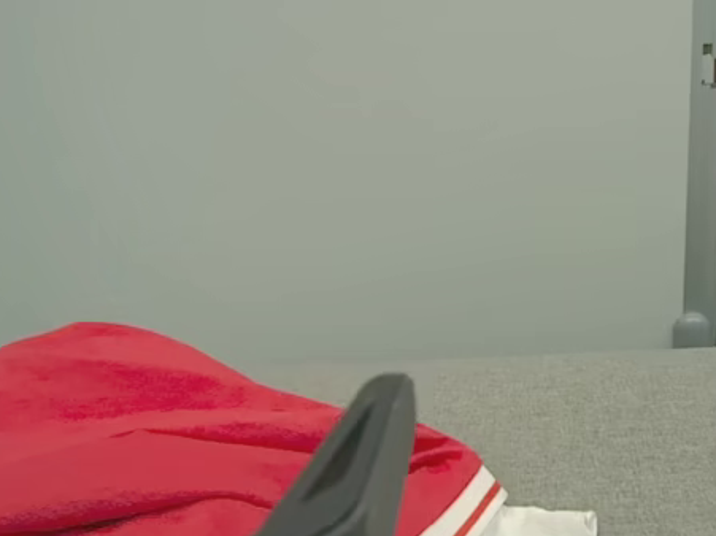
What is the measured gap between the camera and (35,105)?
2.591 ft

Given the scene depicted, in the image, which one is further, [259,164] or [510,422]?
[259,164]

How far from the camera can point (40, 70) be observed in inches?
30.58

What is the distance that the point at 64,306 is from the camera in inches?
33.96

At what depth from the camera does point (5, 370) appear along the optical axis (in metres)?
0.353

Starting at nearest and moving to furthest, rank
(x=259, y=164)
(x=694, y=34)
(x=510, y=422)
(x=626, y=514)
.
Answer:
(x=626, y=514) < (x=510, y=422) < (x=694, y=34) < (x=259, y=164)

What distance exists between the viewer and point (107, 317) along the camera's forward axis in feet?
2.818

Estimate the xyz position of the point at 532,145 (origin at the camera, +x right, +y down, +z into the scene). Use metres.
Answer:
(0.160, -0.114, 0.710)

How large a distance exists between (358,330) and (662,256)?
316 millimetres

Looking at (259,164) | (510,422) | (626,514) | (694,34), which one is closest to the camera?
(626,514)

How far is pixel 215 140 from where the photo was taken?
0.769 m

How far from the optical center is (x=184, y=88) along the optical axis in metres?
0.757

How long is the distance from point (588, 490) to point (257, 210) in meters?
0.532

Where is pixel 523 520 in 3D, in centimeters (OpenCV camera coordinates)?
(6.4, 9.9, 29.3)

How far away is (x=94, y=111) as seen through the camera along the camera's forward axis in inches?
30.79

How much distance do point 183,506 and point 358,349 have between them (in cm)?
55.8

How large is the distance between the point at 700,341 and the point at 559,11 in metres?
0.342

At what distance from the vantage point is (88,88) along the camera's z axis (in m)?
0.774

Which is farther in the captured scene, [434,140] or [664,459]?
[434,140]

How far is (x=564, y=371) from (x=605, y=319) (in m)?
0.354

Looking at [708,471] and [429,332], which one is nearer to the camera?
[708,471]

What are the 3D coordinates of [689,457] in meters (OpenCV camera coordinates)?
(0.146, 0.083, 0.317)

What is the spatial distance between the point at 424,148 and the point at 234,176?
18.1cm
